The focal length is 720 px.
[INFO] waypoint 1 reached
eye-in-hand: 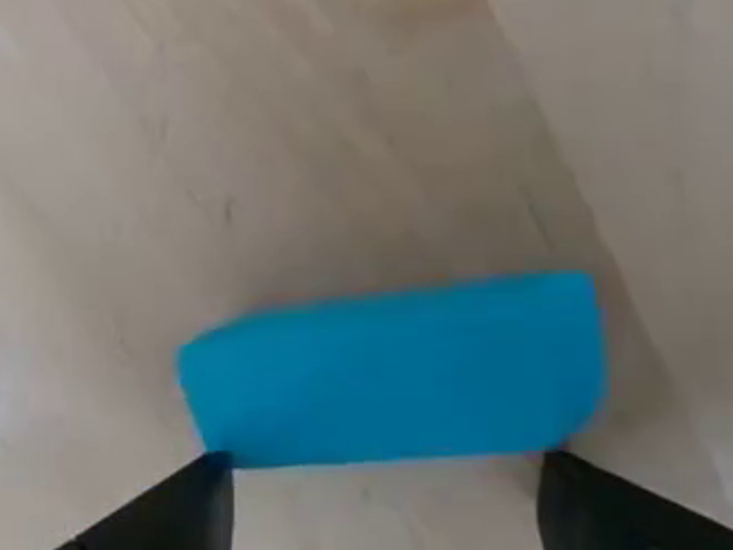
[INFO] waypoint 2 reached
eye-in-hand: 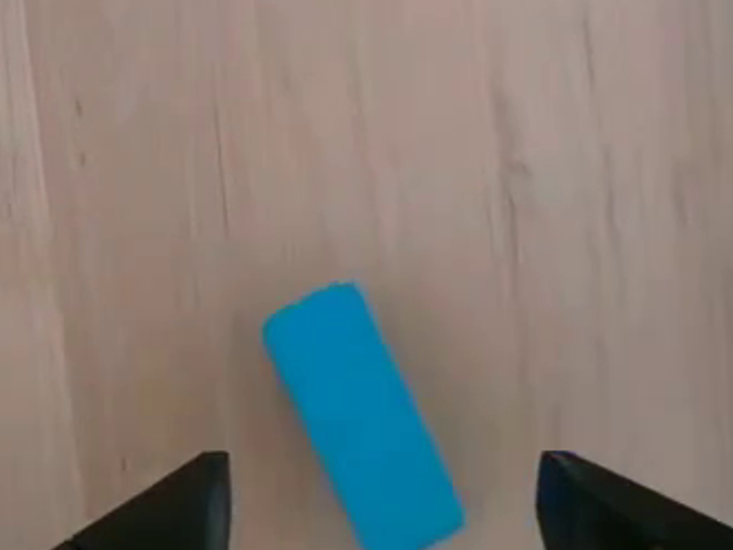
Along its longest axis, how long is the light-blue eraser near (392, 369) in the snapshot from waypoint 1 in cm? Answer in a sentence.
At full length, the light-blue eraser near (392, 369) in the snapshot from waypoint 1 measures close to 5.7 cm.
